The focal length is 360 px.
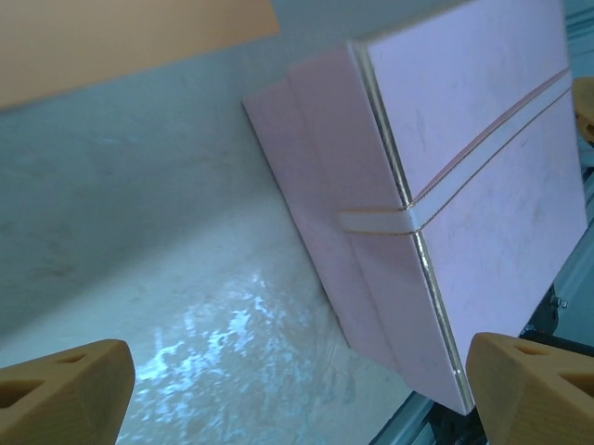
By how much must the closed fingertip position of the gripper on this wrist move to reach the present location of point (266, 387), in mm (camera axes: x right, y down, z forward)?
(-13, 45, 77)

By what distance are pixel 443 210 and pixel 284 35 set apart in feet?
0.348

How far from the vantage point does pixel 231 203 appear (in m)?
0.155

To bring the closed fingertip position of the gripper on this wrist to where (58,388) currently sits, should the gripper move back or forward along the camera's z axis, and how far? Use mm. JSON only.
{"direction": "back", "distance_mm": 26}

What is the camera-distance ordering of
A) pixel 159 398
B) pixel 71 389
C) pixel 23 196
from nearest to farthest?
pixel 71 389 < pixel 23 196 < pixel 159 398

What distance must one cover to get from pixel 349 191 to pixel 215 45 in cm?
8.1

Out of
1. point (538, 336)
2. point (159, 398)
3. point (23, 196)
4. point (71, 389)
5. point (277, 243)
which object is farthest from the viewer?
point (538, 336)

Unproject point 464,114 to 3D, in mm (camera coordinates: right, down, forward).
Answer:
(62, -38, 131)

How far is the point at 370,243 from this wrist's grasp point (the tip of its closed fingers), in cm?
5.7

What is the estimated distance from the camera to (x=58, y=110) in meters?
0.116

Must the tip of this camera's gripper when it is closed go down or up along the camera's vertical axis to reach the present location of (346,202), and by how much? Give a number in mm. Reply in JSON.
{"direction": "up", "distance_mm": 41}

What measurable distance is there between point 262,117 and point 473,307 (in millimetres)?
114

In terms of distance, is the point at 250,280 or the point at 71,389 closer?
the point at 71,389

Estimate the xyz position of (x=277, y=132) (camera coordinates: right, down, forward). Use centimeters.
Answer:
(-0.6, -3.5, 14.5)

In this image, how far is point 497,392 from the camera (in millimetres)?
82

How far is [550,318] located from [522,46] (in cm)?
31.2

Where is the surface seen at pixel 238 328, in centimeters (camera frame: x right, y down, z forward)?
(-2.4, 4.8, 16.0)

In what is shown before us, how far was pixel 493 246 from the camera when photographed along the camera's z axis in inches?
5.88

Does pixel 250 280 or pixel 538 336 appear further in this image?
pixel 538 336

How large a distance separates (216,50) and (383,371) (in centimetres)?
19.8

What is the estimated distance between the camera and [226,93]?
5.91 inches

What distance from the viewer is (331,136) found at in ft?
0.403

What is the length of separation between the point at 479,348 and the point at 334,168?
0.237 ft

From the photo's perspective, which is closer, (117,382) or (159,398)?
(117,382)

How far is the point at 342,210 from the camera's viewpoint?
0.459ft

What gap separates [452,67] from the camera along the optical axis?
4.91 inches

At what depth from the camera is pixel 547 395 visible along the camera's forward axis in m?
0.066
